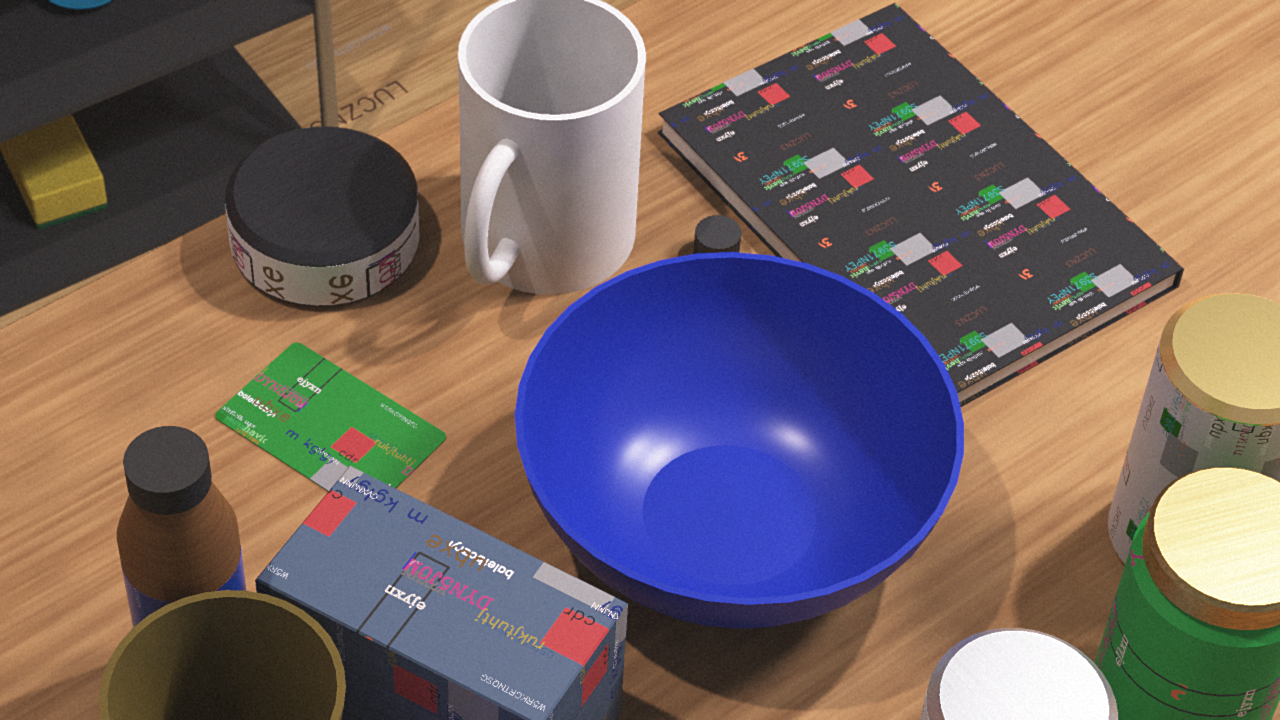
<question>What depth would a depth sensor at the camera report for the book at (921, 197) (cm)?</question>
<answer>120.6</answer>
<question>I need to know if the box at (447, 614) is closer than 50 centimetres to the camera. Reply YES or NO.</question>
<answer>NO</answer>
<question>Need depth of the card at (328, 421) from the camera. Use cm.</question>
<answer>112.4</answer>
<question>What's the distance to the spot at pixel (956, 211) from the camera position (cm)?</question>
<answer>120.1</answer>
<question>Quick sanity check: the bowl at (738, 437) more than 200 centimetres out from the camera? Reply YES or NO.</question>
<answer>NO</answer>
<question>depth check: the spot at pixel (650, 344) vs the spot at pixel (1244, 605), which is farther</question>
<answer>spot at pixel (650, 344)</answer>
<question>Need the closer of the spot at pixel (297, 312) and the spot at pixel (1247, 345) to the camera.</question>
<answer>spot at pixel (1247, 345)</answer>
<question>Please report the distance between the lens and the spot at pixel (921, 426). Use cm.</question>
<answer>108.2</answer>
